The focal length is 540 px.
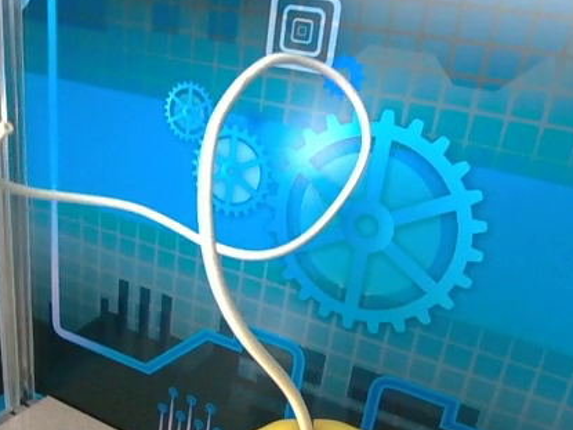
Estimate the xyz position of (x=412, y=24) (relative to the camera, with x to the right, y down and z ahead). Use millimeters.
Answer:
(140, -212, 611)

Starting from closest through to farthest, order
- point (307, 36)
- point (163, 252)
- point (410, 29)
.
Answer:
point (410, 29) → point (307, 36) → point (163, 252)

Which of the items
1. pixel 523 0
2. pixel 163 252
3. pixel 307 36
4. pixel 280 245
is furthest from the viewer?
pixel 163 252

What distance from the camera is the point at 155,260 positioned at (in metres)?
0.849

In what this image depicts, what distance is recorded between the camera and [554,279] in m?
0.597

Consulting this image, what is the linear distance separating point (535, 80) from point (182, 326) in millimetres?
600

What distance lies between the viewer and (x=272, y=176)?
0.730 meters

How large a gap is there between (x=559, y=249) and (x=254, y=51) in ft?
1.433

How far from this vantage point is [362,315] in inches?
28.12

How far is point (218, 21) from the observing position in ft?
2.343

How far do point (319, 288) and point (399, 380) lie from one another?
164mm

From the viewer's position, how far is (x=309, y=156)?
0.701 m

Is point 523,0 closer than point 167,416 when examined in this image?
Yes

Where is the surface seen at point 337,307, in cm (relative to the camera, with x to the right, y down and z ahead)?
(7.0, 12.6, 72.8)

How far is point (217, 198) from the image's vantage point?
777 millimetres

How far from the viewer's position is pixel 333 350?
744 mm

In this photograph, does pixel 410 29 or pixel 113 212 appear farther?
pixel 113 212

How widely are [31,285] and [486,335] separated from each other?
785 mm

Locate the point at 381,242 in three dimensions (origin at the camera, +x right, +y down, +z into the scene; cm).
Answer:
(12.1, 3.6, 68.2)

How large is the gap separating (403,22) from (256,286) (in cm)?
39.9

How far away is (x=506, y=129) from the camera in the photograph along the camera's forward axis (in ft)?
1.935

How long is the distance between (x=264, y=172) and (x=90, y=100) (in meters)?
0.307

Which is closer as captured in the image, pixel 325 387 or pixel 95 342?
pixel 325 387
